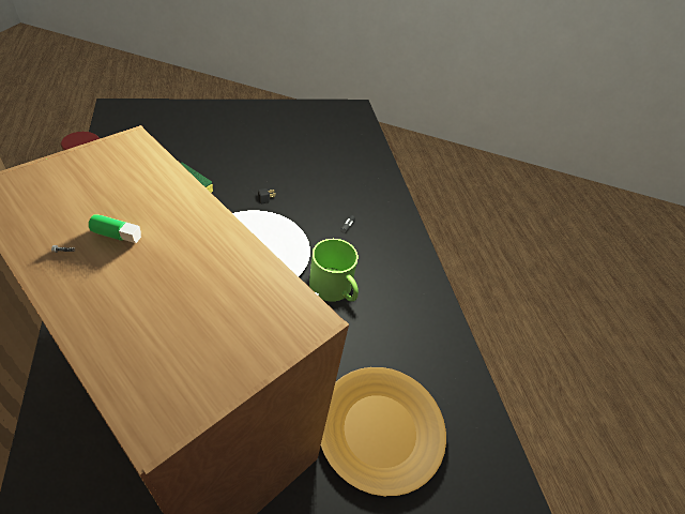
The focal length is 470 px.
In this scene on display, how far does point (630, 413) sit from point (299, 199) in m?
1.686

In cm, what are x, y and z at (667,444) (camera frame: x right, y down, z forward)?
(127.1, 73.5, 184.2)

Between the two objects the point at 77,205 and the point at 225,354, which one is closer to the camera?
the point at 225,354

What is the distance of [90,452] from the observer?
0.702m

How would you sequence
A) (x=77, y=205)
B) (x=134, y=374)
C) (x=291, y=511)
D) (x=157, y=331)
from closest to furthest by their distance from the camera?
(x=134, y=374) < (x=157, y=331) < (x=77, y=205) < (x=291, y=511)

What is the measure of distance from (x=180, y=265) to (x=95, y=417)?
0.416 metres

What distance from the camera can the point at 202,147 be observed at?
1219 mm

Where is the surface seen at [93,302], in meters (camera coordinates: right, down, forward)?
(-0.232, 0.042, 0.438)

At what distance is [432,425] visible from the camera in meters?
0.778

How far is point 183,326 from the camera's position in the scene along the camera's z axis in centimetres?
43.3

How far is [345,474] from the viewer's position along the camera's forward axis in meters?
0.705

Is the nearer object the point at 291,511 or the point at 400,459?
the point at 291,511

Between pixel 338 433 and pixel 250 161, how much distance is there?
729 millimetres

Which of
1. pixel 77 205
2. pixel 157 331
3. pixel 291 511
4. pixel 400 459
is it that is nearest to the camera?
pixel 157 331

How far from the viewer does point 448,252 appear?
240.4 cm

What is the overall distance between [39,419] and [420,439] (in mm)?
597

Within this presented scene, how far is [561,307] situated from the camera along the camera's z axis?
7.369 ft

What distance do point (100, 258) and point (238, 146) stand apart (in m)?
0.822

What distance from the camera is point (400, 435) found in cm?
77.2

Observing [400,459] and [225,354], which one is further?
[400,459]

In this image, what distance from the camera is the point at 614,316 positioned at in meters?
2.251

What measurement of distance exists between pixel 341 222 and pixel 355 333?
0.303 metres

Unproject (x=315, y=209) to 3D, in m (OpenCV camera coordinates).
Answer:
(-0.065, -0.113, 1.114)
